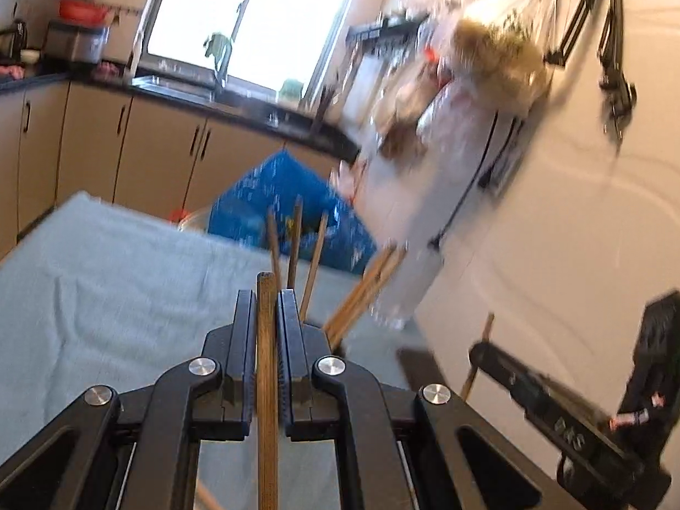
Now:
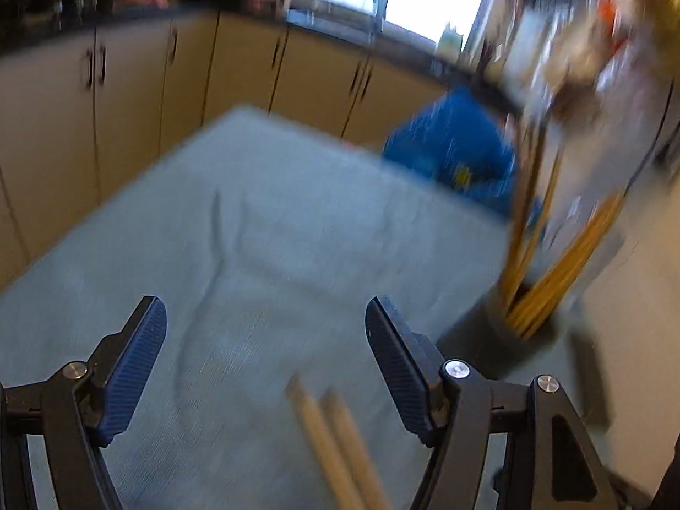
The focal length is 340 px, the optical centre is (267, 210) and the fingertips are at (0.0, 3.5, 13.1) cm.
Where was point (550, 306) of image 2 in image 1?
[339, 338]
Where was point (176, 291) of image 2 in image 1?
[35, 363]
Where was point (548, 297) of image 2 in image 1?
[340, 331]
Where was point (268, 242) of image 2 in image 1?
[101, 315]
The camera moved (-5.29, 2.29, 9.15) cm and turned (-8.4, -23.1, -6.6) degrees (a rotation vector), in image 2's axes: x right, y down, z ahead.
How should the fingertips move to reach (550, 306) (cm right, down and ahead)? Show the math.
In image 1: (339, 338)
Lens distortion: too large to triangulate
Depth ≈ 20.7 cm
Right of the camera ≈ 24.5 cm
Down from the camera ≈ 8.3 cm
Offset = (right, down, depth) − fingertips = (24.5, 8.3, 20.7) − (0.0, 3.5, 13.1) = (24.5, 4.8, 7.6) cm
Between the fingers? no
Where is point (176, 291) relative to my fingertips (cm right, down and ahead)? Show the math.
In image 1: (35, 363)
Lens distortion: too large to triangulate
Depth ≈ 27.1 cm
Right of the camera ≈ -7.6 cm
Down from the camera ≈ 6.7 cm
Offset = (right, down, depth) − fingertips = (-7.6, 6.7, 27.1) − (0.0, 3.5, 13.1) = (-7.6, 3.2, 14.0) cm
Between the fingers? no
